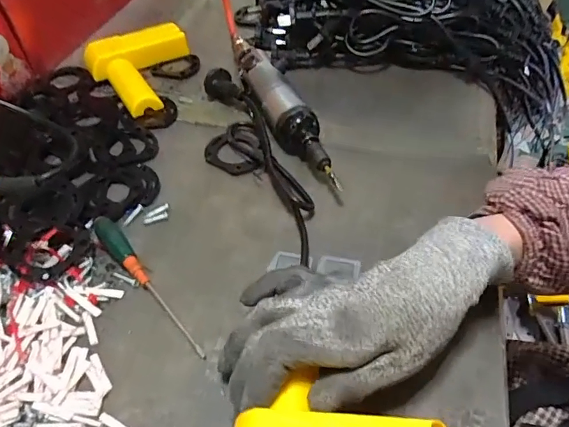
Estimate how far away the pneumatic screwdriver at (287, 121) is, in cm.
47.0
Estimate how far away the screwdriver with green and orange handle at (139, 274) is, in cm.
34.2
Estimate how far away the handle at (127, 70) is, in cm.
51.8
